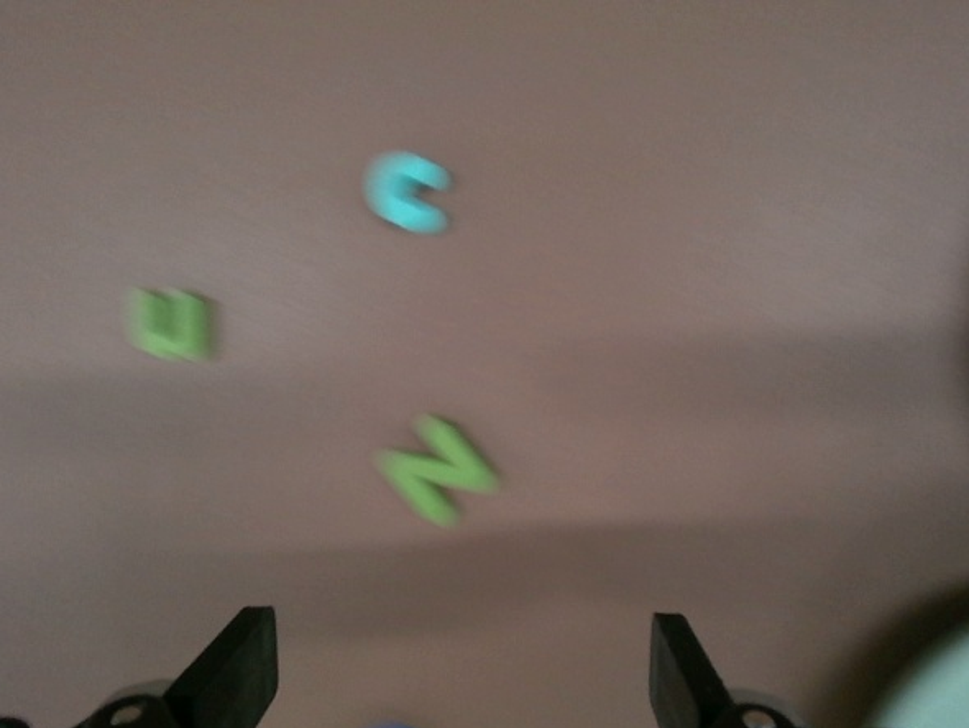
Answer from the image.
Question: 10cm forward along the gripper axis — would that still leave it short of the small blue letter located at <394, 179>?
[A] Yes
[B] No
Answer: [B]

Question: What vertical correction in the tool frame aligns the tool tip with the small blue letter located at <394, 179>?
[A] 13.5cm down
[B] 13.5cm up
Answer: [B]

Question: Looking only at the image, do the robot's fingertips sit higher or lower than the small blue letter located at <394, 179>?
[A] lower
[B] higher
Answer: [A]

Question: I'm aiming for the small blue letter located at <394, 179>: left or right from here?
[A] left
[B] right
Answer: [A]

